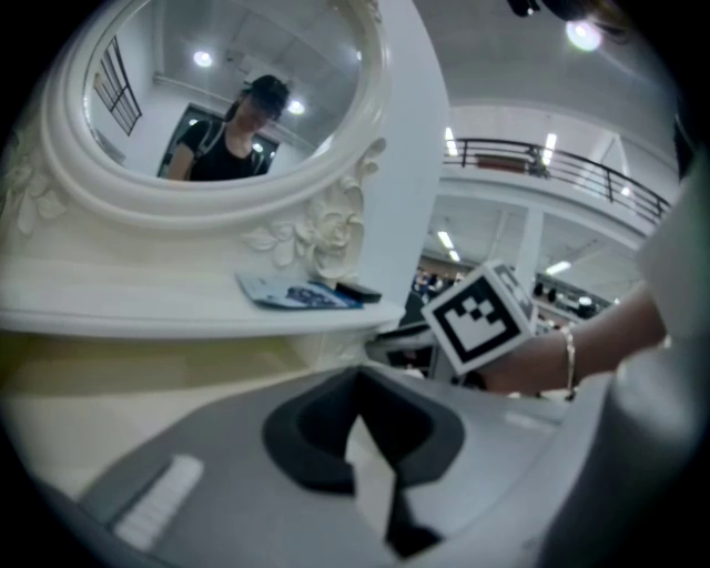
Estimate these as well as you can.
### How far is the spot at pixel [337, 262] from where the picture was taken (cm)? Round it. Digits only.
31

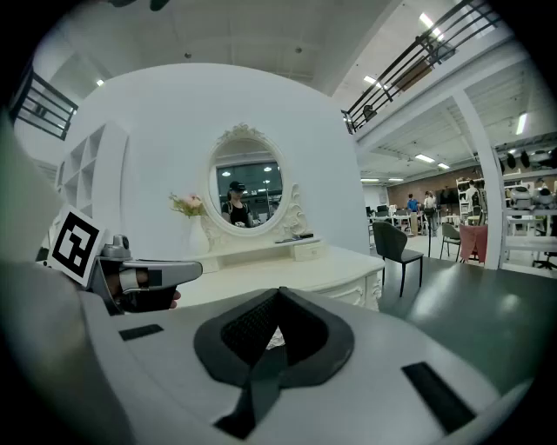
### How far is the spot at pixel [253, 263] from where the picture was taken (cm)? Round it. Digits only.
66

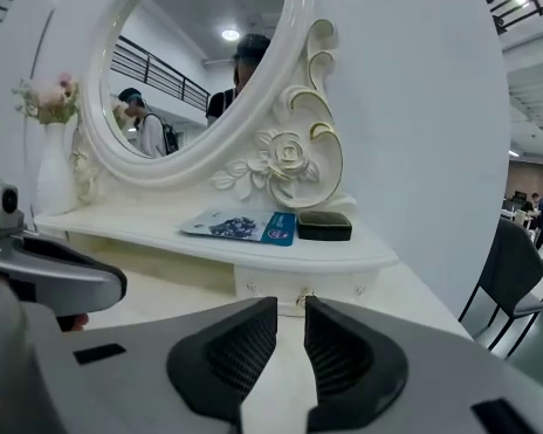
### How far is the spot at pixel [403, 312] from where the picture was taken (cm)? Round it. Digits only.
18

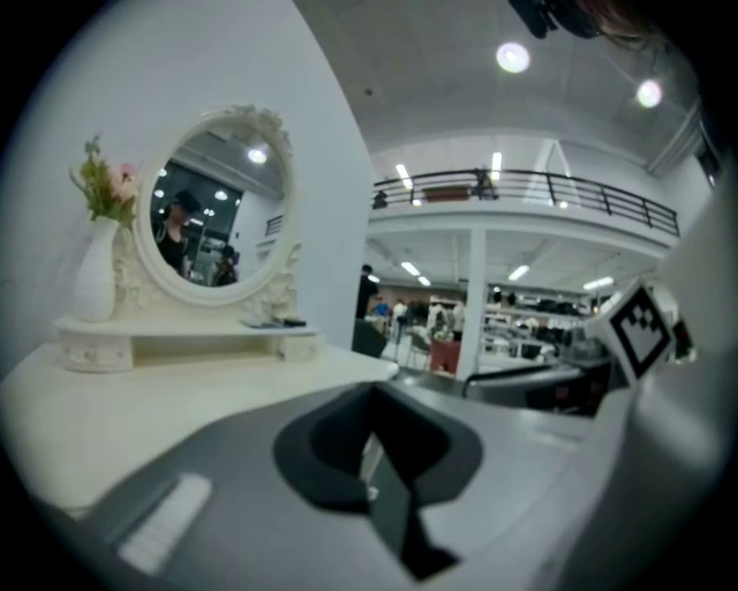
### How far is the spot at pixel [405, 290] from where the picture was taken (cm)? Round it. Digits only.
533

